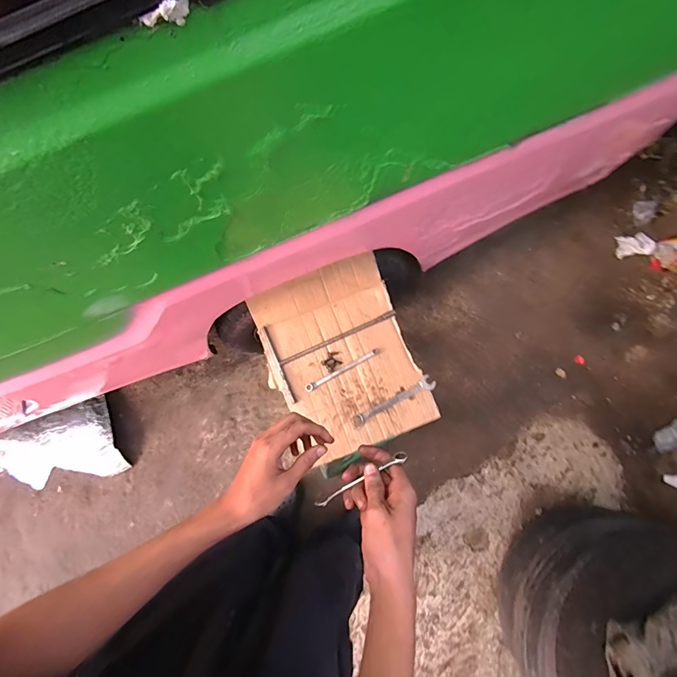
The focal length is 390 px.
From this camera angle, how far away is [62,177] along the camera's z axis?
40.5 cm

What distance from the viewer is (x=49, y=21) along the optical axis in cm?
29.7

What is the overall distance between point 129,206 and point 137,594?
41.2 centimetres

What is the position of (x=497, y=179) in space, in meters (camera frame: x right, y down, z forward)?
(0.297, -0.297, 0.735)

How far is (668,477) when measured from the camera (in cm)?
120.6

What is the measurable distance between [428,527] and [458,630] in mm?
292

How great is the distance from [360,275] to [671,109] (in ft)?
2.164

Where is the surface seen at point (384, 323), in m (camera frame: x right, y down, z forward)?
(0.106, -0.034, 0.910)

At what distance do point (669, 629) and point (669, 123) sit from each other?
0.918m

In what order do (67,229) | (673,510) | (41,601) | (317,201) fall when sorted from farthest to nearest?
(673,510)
(317,201)
(67,229)
(41,601)

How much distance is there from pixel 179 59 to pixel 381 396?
0.689 m

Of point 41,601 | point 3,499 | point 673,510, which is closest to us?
point 41,601

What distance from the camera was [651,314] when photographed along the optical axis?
1.332 metres

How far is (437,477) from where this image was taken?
4.151ft

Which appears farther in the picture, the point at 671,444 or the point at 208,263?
the point at 671,444

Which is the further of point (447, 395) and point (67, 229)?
point (447, 395)

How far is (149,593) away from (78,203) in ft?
1.363

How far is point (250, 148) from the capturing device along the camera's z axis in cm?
45.6

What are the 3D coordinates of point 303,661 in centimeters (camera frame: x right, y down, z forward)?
(-5.3, 49.1, 59.7)

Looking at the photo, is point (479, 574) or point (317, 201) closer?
point (317, 201)

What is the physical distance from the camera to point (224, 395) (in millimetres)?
1347

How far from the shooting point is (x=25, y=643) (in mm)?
324

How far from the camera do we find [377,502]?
1.344 feet
